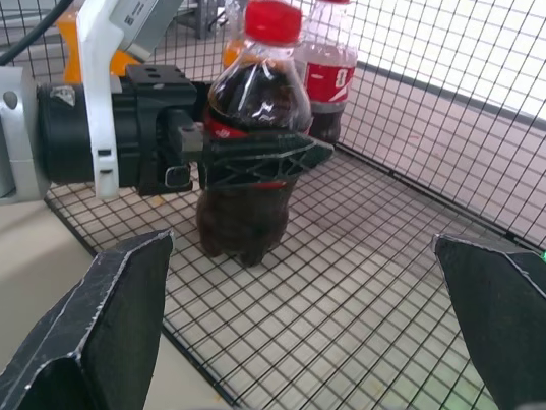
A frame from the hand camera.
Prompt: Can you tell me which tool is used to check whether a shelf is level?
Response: A spirit level.

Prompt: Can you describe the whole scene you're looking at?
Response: A black robot gripper on another arm reaches in from the left and is at a bottle of dark soda with a red cap. The bottle stands in a black wire mesh basket, with more bottles behind it, and a pale surface shows at the lower left. Two dark fingers, likely my own gripper's, frame the bottom corners of the view.

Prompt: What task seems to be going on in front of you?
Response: Handling soda bottles in a wire basket.

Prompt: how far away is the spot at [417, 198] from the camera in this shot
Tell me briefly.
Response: Looks like 36.2 cm.

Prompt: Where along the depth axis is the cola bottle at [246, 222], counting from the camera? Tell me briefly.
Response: About 24.9 cm from the camera.

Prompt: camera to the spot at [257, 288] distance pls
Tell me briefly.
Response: Its depth is about 25.6 cm.

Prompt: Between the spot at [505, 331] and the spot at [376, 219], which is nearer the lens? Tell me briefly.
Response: That's the spot at [505, 331].

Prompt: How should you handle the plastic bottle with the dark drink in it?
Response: Grip it firmly around the body without crushing it, and keep it upright so the drink doesn't get shaken.

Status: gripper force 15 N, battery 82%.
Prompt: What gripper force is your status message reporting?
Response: My status message reports a gripper force of 15 N.

